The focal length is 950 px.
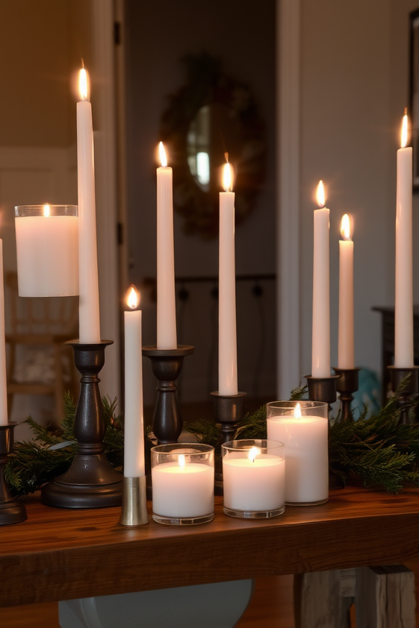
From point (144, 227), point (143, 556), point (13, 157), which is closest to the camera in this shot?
point (143, 556)

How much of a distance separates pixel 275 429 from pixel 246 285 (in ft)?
16.3

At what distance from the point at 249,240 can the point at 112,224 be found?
2450 mm

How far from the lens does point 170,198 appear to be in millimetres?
1358

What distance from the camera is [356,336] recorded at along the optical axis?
4166mm

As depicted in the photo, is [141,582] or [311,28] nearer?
[141,582]

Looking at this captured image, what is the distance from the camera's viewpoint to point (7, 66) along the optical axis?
4.54 metres

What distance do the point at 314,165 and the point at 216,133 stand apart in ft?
6.88

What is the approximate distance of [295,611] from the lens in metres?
1.86

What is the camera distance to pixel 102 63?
152 inches

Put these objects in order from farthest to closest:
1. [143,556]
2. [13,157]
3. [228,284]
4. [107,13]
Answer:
[13,157] → [107,13] → [228,284] → [143,556]

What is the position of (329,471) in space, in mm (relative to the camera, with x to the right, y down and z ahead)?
(175, 230, 1404)

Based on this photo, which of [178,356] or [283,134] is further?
[283,134]

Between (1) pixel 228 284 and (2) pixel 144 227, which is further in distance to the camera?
(2) pixel 144 227

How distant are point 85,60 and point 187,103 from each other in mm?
1970

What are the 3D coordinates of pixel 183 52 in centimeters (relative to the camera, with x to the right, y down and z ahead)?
(-17, -167, 612)

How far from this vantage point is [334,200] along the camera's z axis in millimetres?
4080

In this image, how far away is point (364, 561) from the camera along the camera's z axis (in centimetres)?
122

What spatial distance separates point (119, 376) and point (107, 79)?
4.20ft

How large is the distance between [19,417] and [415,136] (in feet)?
7.40

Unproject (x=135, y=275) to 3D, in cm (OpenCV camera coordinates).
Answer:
(-47, -24, 599)

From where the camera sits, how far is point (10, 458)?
4.44 feet

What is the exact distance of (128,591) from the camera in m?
1.11
